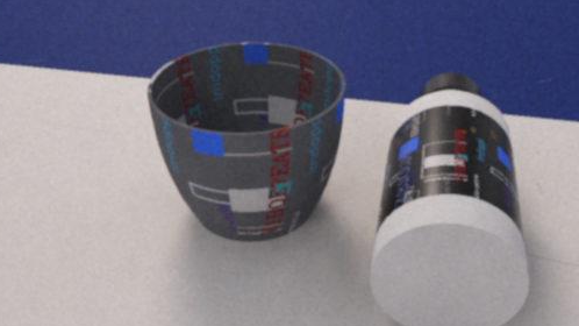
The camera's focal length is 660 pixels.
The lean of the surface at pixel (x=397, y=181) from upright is 38°.
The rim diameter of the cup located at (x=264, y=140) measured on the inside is 7.5 cm.
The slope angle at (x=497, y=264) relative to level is 90°.
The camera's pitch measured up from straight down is 56°.
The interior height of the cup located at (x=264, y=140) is 5.7 cm.
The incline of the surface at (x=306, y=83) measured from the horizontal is 86°.
